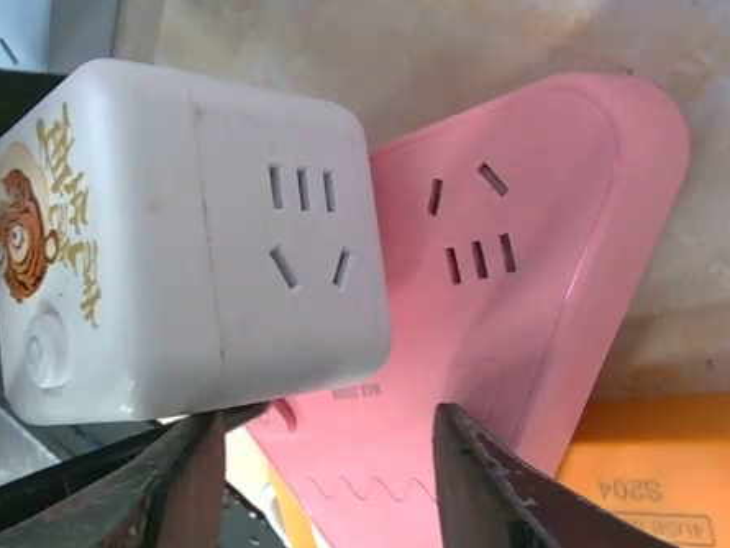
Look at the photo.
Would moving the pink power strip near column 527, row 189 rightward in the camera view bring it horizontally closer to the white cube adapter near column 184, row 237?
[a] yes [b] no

[b] no

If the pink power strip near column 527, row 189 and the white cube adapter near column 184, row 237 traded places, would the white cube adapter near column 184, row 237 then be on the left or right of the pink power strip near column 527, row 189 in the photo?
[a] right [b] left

[a] right

